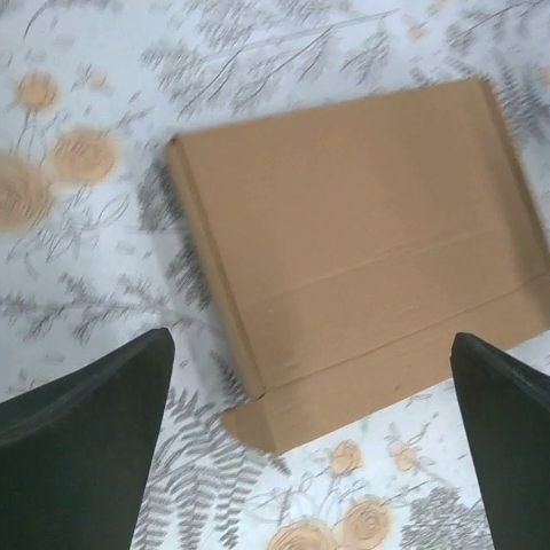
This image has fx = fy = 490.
the box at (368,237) left/right from fingers:
27mm to the right
the box offset from the fingertips along pointing direction:
104mm
